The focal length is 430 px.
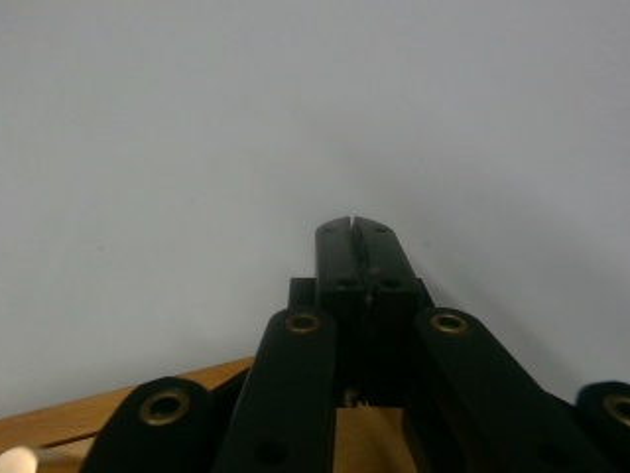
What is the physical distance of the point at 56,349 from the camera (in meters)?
0.132

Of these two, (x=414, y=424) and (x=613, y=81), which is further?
(x=613, y=81)

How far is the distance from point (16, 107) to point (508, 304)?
0.713ft

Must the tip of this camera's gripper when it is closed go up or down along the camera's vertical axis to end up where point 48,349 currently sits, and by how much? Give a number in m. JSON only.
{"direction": "down", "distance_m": 0.029}

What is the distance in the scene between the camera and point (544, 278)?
5.18 inches

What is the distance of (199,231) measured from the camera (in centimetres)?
14.9

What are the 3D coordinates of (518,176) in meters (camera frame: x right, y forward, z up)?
(0.072, 0.151, 0.021)

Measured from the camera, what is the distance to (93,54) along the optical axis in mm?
205

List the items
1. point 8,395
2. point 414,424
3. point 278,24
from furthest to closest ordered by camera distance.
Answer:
1. point 278,24
2. point 8,395
3. point 414,424

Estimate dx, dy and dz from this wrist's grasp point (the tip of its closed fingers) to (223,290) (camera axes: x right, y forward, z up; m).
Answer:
(-0.037, 0.025, -0.011)

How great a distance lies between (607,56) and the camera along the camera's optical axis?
179 mm

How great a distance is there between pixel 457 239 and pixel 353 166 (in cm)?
4.6

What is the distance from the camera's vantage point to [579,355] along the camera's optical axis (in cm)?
12.0

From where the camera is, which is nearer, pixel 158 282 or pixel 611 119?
pixel 158 282

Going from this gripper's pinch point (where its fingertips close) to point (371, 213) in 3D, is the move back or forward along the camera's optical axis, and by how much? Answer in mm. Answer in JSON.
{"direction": "forward", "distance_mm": 36}

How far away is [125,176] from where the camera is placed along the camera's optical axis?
0.540 ft

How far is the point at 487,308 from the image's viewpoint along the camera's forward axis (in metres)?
0.128

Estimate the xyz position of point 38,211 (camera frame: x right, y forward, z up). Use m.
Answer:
(-0.105, 0.160, 0.009)

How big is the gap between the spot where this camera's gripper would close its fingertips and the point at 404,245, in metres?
0.036

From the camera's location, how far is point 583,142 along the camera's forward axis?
15.7 cm

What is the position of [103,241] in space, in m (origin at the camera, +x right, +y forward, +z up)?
(-0.075, 0.151, -0.002)

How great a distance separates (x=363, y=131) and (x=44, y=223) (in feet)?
0.411

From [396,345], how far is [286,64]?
154 millimetres

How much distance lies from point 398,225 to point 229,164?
0.068 m

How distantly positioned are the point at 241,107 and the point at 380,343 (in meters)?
0.135

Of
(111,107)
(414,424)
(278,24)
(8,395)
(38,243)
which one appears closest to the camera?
(414,424)

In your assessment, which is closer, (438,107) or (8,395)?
(8,395)
